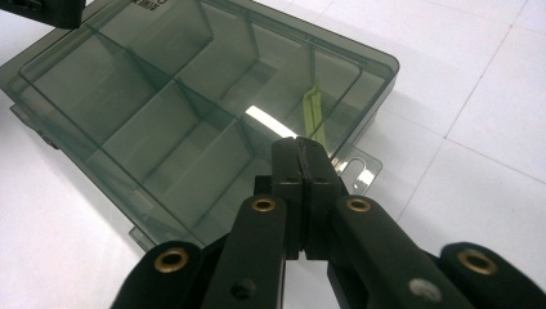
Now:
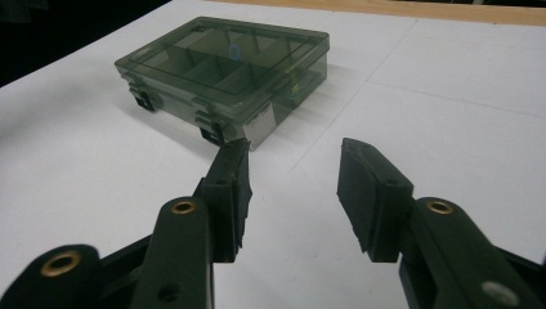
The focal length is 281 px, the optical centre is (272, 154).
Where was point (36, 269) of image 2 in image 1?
on the gripper
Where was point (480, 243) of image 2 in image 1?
on the gripper
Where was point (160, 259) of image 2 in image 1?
on the gripper
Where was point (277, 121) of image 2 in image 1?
hidden
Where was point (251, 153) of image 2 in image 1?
hidden
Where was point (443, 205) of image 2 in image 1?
on the gripper
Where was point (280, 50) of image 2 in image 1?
[296, 71]
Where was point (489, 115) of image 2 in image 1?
out of view
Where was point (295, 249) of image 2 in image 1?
out of view
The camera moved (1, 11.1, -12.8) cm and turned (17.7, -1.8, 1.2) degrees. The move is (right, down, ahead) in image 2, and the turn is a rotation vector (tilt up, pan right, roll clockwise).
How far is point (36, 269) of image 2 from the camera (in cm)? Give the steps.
In image 1: it moves with the camera, so can't triangulate
Estimated depth: about 5.4 cm
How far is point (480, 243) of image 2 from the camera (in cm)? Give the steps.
In image 1: it moves with the camera, so can't triangulate
Estimated depth: about 5.8 cm
